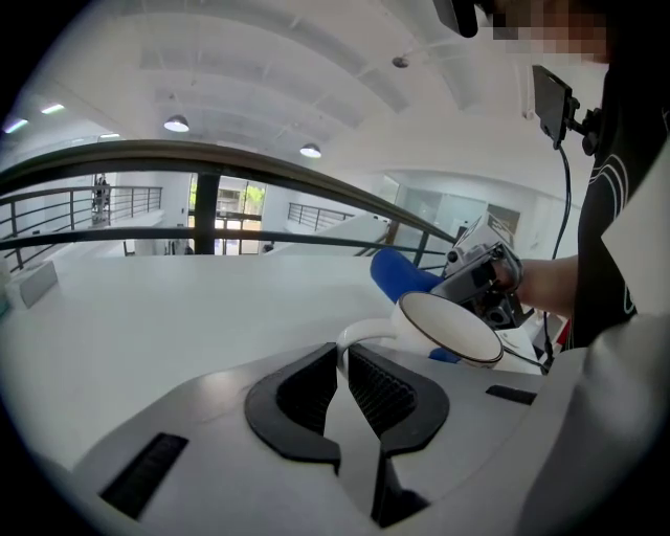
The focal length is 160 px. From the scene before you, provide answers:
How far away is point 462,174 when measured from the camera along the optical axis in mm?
2167

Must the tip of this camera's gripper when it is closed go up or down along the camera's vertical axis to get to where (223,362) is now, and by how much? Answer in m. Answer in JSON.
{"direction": "down", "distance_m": 0.038}

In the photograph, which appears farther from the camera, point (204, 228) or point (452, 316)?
point (204, 228)

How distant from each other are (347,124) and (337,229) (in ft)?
10.53

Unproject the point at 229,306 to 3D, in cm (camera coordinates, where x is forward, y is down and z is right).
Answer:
(19.0, 5.4, -15.1)

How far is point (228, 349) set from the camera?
13.3 cm

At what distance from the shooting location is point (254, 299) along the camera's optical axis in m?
0.22

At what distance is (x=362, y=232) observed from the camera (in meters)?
2.85

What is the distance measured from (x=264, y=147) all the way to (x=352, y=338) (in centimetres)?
613.2

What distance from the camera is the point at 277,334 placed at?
0.17 meters

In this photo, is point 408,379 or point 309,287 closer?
point 408,379

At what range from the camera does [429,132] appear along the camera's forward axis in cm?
226.7

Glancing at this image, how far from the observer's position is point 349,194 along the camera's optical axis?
0.61 metres

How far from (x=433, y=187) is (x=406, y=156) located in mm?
1477

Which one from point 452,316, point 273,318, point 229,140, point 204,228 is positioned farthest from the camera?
point 229,140

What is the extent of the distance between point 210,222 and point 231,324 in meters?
0.35

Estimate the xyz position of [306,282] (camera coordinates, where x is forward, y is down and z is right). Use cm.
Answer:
(31.5, 3.0, -6.7)

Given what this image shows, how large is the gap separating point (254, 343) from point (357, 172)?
4383mm

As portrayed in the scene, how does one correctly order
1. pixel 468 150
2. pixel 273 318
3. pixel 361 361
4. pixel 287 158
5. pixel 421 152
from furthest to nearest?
pixel 287 158 > pixel 421 152 > pixel 468 150 > pixel 273 318 > pixel 361 361

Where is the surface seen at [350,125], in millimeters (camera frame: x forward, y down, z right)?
(3262, -3670, 282)

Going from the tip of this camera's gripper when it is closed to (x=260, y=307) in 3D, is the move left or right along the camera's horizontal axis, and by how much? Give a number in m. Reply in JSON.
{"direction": "left", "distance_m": 0.121}

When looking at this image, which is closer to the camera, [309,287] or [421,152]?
[309,287]

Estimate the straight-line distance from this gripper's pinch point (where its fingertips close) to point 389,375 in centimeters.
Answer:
4.7

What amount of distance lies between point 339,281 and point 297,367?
290 mm

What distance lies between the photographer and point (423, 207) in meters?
4.18

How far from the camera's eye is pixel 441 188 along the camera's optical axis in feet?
11.61

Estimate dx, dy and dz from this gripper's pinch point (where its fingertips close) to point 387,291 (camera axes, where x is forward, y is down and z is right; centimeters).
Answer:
(6.0, -2.7, 4.6)
